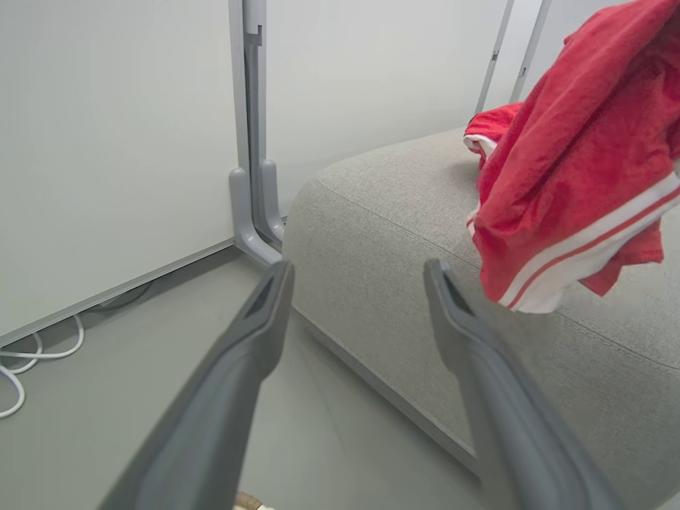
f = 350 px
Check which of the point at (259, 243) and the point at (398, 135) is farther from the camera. the point at (398, 135)
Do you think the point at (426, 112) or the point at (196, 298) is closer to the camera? the point at (196, 298)
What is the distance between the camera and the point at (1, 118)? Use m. approx. 0.434m
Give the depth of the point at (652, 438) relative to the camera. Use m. approx. 0.262m
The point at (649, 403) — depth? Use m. approx. 0.259m
